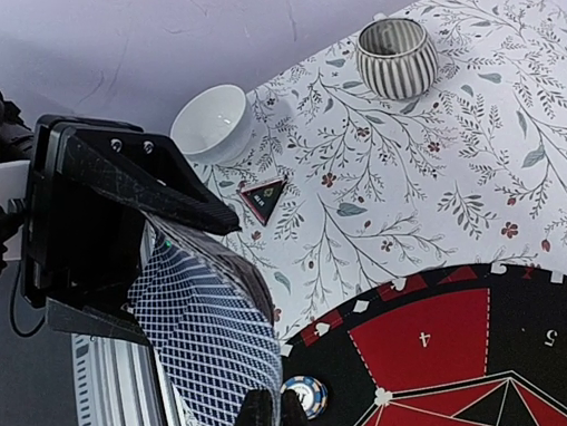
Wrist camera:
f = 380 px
1. Let me know the depth of the spot at (178, 297).
5.5 inches.
2. What depth would a depth sensor at the camera report for the spot at (135, 16)?
19.1 inches.
3. How far does the spot at (494, 319) lie from the point of view of this shot?
11.3 inches.
4. What depth would a depth sensor at the camera report for the spot at (324, 182)?
17.1 inches.
5. What's the distance from my viewpoint to the spot at (153, 132)?
25.5 inches.
